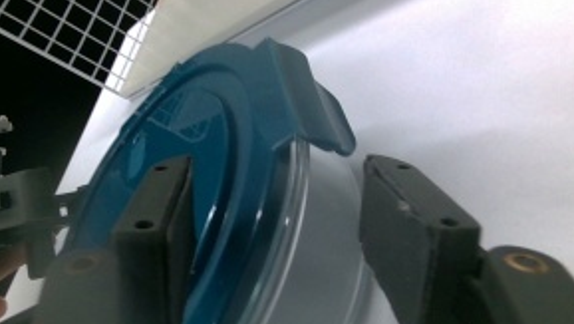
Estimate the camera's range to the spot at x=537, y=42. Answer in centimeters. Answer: ~15.0 centimeters.
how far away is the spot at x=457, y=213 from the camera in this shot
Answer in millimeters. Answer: ~76 millimeters.
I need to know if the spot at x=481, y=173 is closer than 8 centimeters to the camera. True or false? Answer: False.
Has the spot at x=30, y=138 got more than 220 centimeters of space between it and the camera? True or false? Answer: False.
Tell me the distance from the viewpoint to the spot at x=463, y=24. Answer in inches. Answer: ~6.9 inches.
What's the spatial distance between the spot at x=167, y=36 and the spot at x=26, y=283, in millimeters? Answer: ~315 millimeters.
